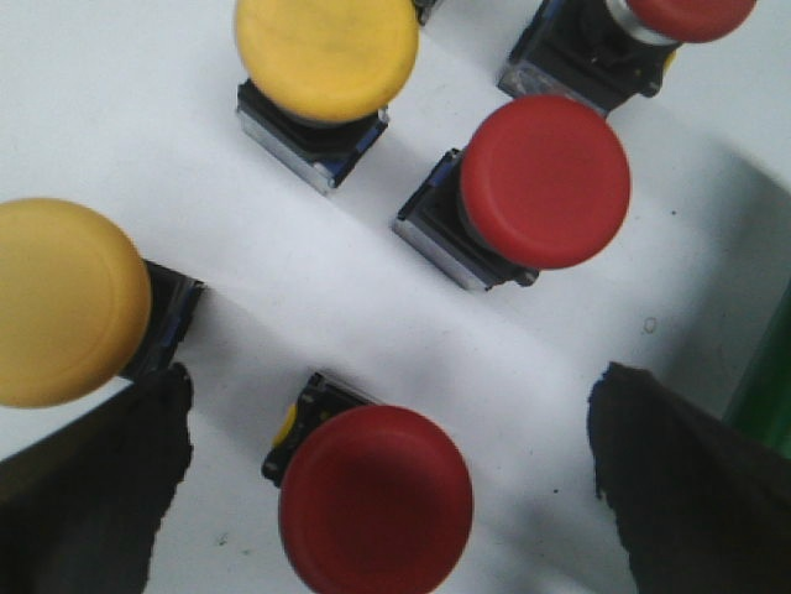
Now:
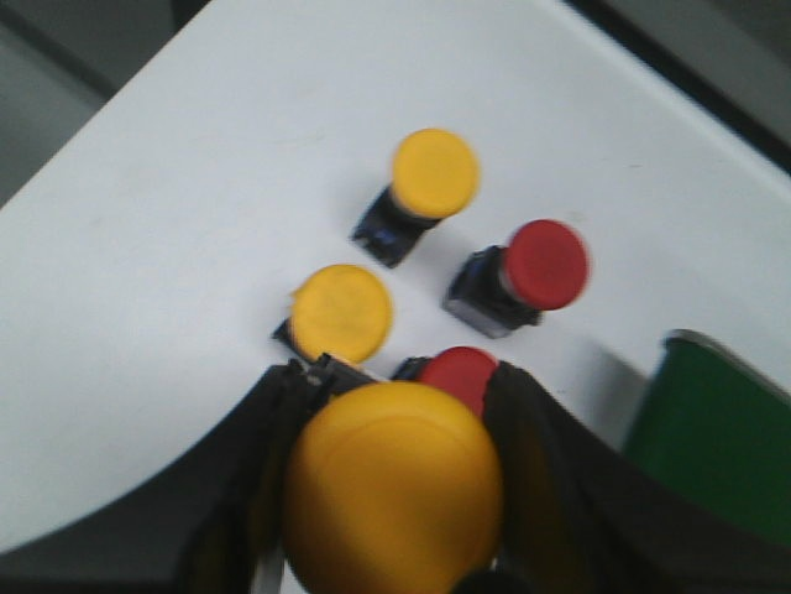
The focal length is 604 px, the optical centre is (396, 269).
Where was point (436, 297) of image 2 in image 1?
[490, 72]
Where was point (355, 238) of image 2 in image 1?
out of view
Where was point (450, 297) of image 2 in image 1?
[511, 64]
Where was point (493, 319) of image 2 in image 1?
[583, 92]
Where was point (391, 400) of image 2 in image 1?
moved
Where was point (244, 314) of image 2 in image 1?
[198, 87]
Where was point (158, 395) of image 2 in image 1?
[74, 201]
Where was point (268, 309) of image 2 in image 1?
[235, 81]
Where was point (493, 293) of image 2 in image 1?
[586, 36]
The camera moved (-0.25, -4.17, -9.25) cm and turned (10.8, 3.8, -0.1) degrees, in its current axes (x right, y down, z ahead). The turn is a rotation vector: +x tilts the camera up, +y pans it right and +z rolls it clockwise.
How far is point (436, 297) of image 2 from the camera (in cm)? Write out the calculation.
Match in image 1: (490, 72)
Lens distortion: small
With the camera's turn undone = (490, 72) rotated by (-10.8, -3.8, 0.1) degrees = (446, 193)
Disparity in y = 193 - 297 = -104 px
Pixels from centre = 193 - 269 = -76 px
Depth = (focal length · move down - pixels from centre · move ahead) / disparity = (604 · (-4.17) - (-76) · (-9.25)) / (-104) = (-2518.68 - 703) / (-104) = -3221.68 / (-104) = 31.0 cm
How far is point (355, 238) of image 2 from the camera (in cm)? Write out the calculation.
Match in image 1: out of view, so can't triangulate
Depth ≈ 30.4 cm
